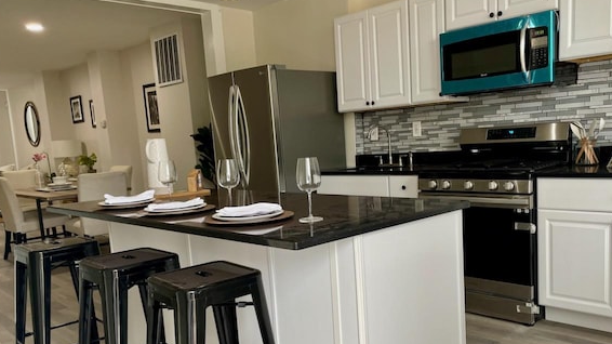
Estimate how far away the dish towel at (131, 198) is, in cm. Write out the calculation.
Edge pixels: (104, 200), (154, 195)
Actual size ≈ 24.3 cm
Apparent size = √((154 − 104)² + (200 − 195)²) = 50 px
Focal length ≈ 530 px
Depth = focal length × actual size / apparent size = 530 × 24.3 / 50 = 257.6 cm
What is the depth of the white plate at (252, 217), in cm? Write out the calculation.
Edge pixels: (209, 218), (283, 213)
Actual size ≈ 25.1 cm
Apparent size = √((283 − 209)² + (218 − 213)²) = 74 px
Depth = focal length × actual size / apparent size = 530 × 25.1 / 74 = 179.8 cm
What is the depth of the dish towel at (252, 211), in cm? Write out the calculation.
Edge pixels: (214, 214), (282, 207)
Actual size ≈ 23.8 cm
Apparent size = √((282 − 214)² + (214 − 207)²) = 68 px
Depth = focal length × actual size / apparent size = 530 × 23.8 / 68 = 185.5 cm
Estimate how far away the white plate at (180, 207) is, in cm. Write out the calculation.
Edge pixels: (144, 211), (207, 204)
Actual size ≈ 25.6 cm
Apparent size = √((207 − 144)² + (211 − 204)²) = 63 px
Depth = focal length × actual size / apparent size = 530 × 25.6 / 63 = 215.4 cm
